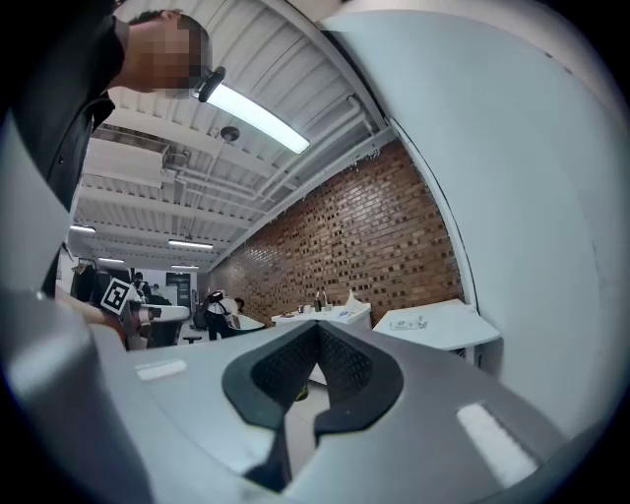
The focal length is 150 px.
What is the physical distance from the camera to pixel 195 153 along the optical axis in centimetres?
148.3

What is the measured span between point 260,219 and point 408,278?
10.334ft

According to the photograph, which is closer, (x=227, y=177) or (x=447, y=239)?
(x=447, y=239)

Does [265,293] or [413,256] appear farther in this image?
[265,293]

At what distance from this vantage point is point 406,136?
93.9cm

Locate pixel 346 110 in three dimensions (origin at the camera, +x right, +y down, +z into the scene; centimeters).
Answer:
(32.7, -161.0, 139.7)

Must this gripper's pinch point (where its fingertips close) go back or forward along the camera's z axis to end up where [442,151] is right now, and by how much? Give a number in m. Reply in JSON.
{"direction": "forward", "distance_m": 0.362}

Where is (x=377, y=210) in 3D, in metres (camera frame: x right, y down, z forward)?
(0.609, -0.366, 1.454)

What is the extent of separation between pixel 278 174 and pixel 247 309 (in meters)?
2.91

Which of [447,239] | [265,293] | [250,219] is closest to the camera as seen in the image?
[447,239]

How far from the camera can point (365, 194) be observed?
61.58 inches

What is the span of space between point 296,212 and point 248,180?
102.5 centimetres

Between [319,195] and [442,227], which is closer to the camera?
[442,227]

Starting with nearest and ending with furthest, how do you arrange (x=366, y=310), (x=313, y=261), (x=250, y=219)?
(x=366, y=310) → (x=313, y=261) → (x=250, y=219)

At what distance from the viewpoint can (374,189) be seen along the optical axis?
149.7cm

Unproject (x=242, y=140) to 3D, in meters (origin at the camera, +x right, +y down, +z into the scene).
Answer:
(-0.993, -1.379, 1.581)

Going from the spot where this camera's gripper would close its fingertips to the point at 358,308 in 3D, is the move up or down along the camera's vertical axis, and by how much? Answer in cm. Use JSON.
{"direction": "down", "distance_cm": 54.3}

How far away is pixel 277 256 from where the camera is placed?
2.50 metres

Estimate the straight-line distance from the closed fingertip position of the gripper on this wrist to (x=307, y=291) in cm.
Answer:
192.1

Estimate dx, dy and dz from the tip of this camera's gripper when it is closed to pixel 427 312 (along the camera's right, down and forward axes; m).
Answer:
(0.766, 0.414, 0.740)

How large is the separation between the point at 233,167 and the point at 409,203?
2418mm

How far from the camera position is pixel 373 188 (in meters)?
1.51

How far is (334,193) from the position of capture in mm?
1861

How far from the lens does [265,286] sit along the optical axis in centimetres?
263.4

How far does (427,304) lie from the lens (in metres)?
1.04

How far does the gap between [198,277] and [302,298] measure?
4.91 m

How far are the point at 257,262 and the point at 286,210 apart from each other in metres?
1.29
